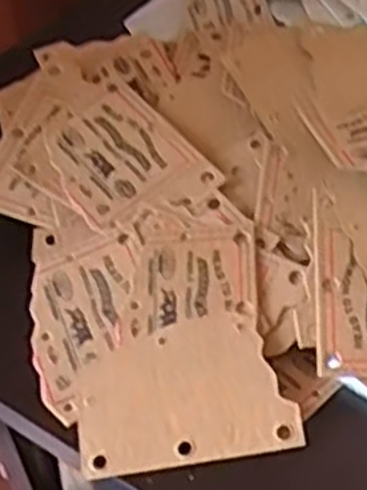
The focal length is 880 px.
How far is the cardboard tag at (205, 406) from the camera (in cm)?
32.6
